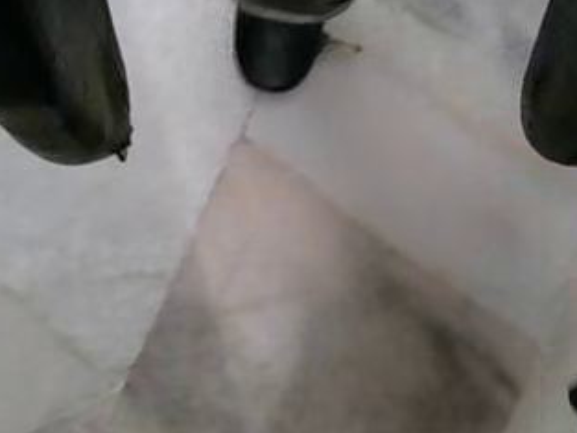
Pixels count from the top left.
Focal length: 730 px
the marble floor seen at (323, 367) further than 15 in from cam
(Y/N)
Y

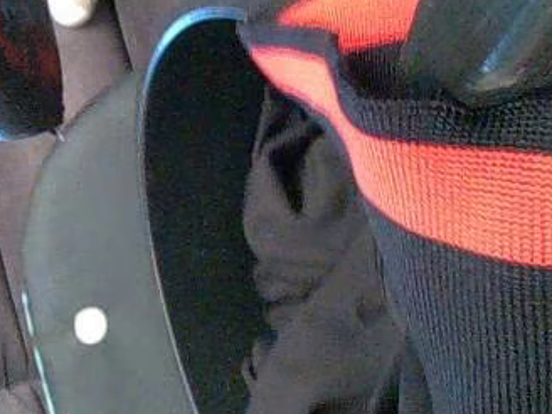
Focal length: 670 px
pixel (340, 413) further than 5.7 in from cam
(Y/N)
Y

